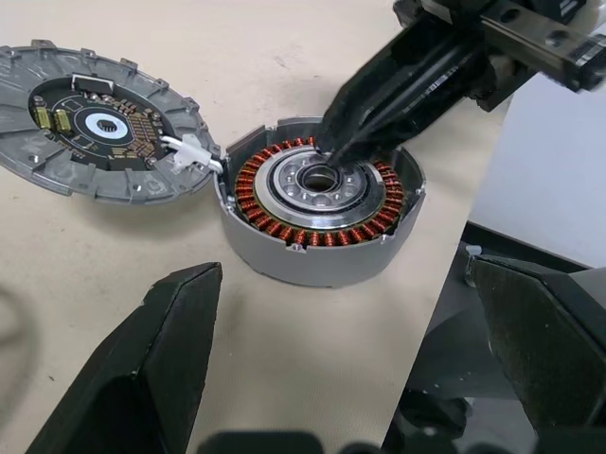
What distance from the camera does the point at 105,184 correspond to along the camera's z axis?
124 millimetres

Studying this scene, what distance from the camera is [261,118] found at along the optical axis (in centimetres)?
22.5

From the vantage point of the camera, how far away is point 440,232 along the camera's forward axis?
0.584 feet

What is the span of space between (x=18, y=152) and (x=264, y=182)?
84 mm

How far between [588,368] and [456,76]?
0.114m

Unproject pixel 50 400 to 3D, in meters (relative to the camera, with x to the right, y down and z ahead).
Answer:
(-0.079, 0.054, 0.117)

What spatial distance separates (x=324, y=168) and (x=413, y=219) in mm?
44

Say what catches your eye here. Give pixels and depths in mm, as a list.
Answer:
- lid (90, 123): 142 mm

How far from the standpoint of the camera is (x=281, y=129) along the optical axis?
186 mm

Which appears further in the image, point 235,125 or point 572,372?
point 235,125

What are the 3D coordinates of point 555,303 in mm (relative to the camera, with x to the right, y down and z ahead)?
(48, 14, 71)

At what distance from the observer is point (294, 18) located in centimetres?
32.3

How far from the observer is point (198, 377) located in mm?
82

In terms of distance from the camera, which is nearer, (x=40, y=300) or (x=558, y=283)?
(x=558, y=283)

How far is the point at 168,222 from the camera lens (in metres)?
0.165

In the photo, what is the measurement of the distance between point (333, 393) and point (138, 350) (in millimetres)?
82

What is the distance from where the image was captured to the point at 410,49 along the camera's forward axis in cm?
14.9
